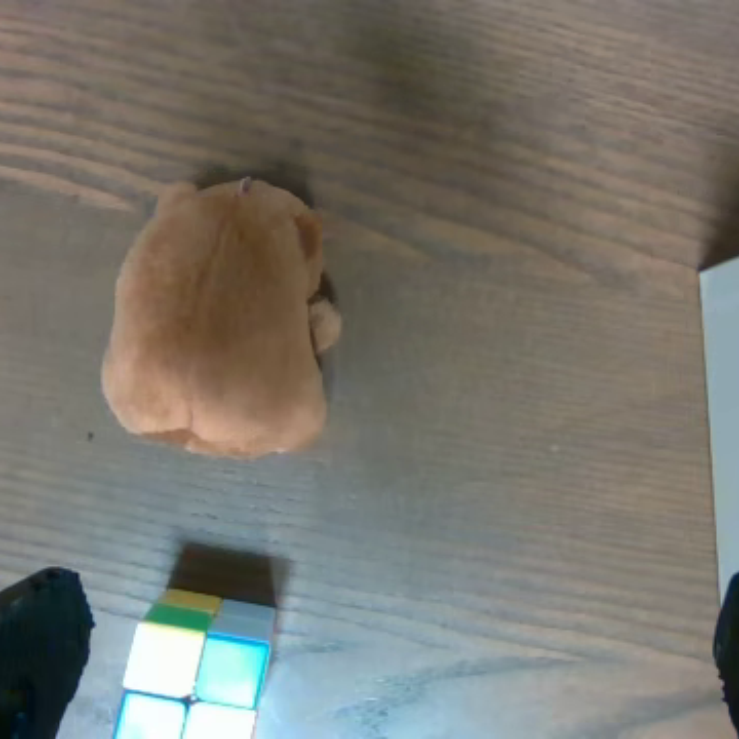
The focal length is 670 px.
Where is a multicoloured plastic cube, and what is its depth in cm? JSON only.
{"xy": [204, 639], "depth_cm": 25.4}
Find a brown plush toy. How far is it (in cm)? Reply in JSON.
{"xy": [212, 382], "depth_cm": 22.8}
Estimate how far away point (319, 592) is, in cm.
30.6
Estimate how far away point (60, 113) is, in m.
0.306
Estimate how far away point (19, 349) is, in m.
0.296
